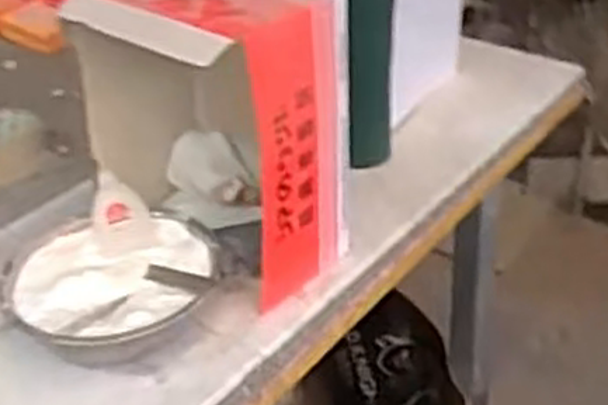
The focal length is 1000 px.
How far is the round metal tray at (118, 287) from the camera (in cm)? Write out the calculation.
Opposite edges: (4, 285), (212, 272)
Real size ≈ 16.2 cm
Size in pixels = √((212 - 4)² + (285 - 272)²) = 208 px
Distance = focal length × real size / size in pixels = 1000 × 16.2 / 208 = 77.9 cm
